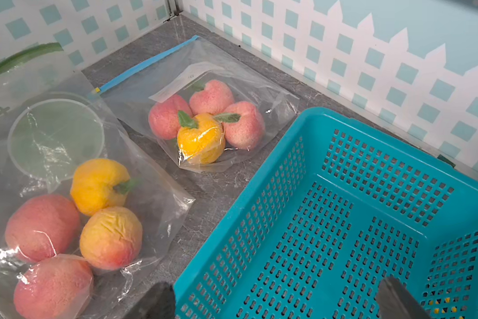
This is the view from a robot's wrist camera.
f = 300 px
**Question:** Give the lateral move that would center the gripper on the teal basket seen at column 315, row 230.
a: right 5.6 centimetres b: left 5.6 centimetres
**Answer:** a

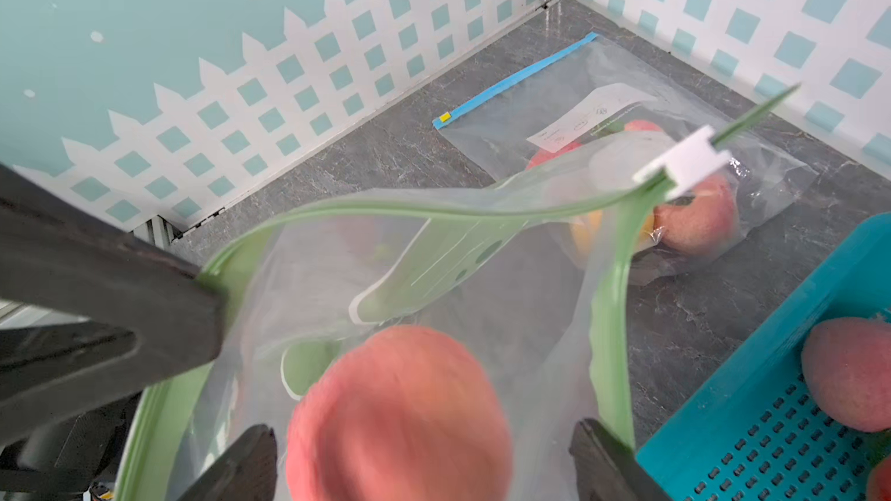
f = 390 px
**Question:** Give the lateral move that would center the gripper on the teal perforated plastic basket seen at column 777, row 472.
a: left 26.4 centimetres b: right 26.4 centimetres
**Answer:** b

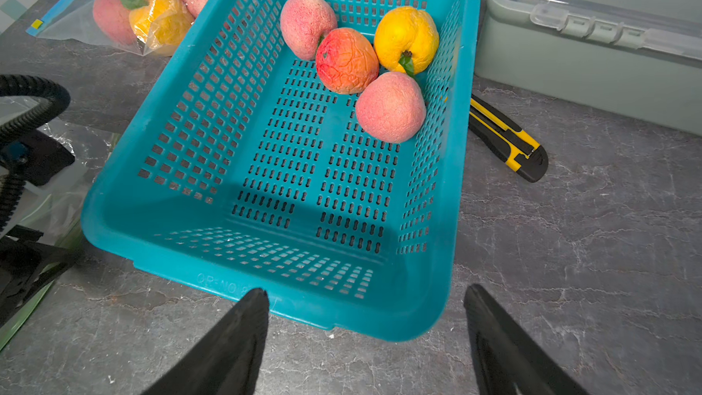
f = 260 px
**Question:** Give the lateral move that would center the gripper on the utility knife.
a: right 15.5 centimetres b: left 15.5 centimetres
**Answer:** a

